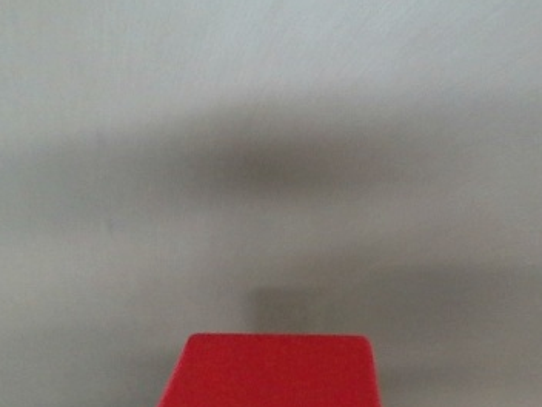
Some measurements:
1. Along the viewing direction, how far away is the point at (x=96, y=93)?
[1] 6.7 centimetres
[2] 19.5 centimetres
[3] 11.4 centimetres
2
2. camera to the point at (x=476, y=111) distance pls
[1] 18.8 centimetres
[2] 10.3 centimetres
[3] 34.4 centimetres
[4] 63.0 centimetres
1
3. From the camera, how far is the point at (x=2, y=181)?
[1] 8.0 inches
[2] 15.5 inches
1
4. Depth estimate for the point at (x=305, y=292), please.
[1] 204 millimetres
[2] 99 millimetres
1
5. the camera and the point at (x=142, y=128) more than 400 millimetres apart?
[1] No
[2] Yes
1
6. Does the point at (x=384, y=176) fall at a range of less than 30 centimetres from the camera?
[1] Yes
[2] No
1
